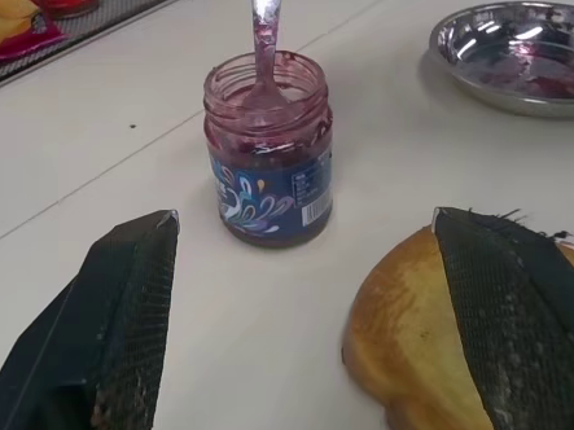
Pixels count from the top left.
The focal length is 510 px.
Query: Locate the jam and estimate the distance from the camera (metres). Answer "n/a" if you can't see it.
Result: column 268, row 145, 0.20 m
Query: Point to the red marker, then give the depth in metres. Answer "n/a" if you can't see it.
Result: n/a
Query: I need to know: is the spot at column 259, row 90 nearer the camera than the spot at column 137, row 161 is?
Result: yes
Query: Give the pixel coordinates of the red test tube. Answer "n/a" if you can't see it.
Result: n/a
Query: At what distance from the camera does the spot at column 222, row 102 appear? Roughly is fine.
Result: 0.20 m
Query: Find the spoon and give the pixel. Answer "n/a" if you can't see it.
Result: column 263, row 22
